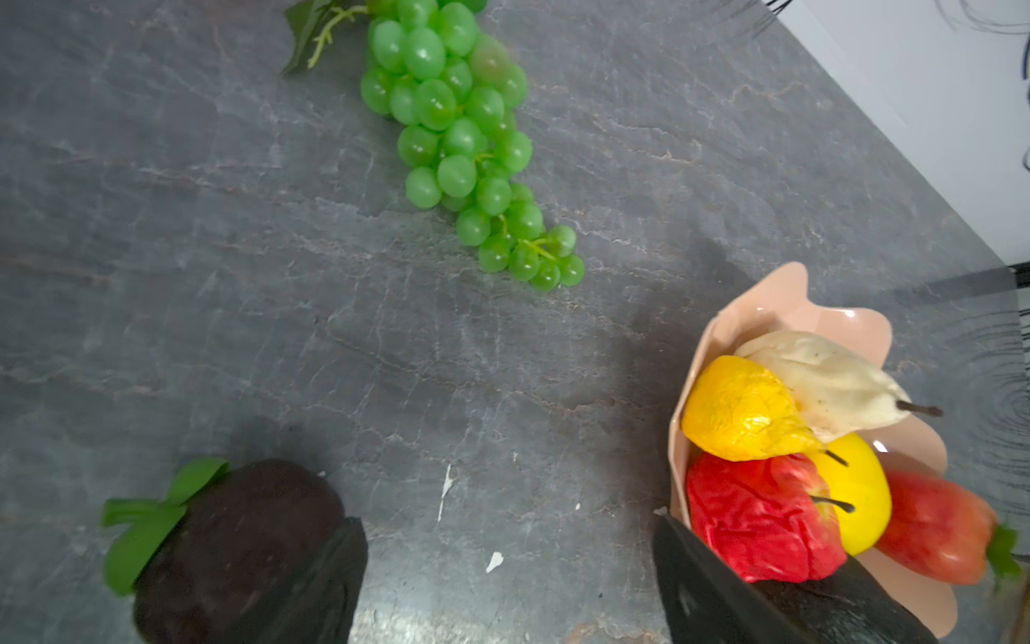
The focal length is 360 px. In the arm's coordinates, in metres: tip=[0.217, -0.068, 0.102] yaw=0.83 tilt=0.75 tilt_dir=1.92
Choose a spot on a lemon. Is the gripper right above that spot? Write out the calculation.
Lemon: at (742, 419)
Going straight down, the gripper lands at: (430, 468)
Error right in the image ≈ 0.135 m
Error up in the image ≈ 0.022 m
Image right, in the arm's axes = (cos(yaw), sin(yaw)) = (cos(0.83), sin(0.83)) = (0.675, 0.738)
Image up, in the arm's axes = (-sin(yaw), cos(yaw)) = (-0.738, 0.675)
Move = error right × image right + error up × image up = 0.135 × (0.675, 0.738) + 0.022 × (-0.738, 0.675) = (0.075, 0.114) m
New position = tip + move = (0.217, -0.068) + (0.075, 0.114) = (0.292, 0.046) m
Length of the move = √(0.075² + 0.114²) = 0.136 m
Lined up (within 0.02 m)? 0.136 ≥ 0.02, so no
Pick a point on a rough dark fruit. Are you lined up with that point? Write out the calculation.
Rough dark fruit: at (259, 521)
Going straight down, the gripper lands at: (430, 468)
Error right in the image ≈ -0.064 m
Error up in the image ≈ -0.003 m
Image right, in the arm's axes = (cos(yaw), sin(yaw)) = (cos(0.83), sin(0.83)) = (0.675, 0.738)
Image up, in the arm's axes = (-sin(yaw), cos(yaw)) = (-0.738, 0.675)
Move = error right × image right + error up × image up = -0.064 × (0.675, 0.738) + (-0.003) × (-0.738, 0.675) = (-0.041, -0.049) m
New position = tip + move = (0.217, -0.068) + (-0.041, -0.049) = (0.176, -0.117) m
Length of the move = √((-0.041)² + (-0.049)²) = 0.064 m
Lined up (within 0.02 m)? 0.064 ≥ 0.02, so no
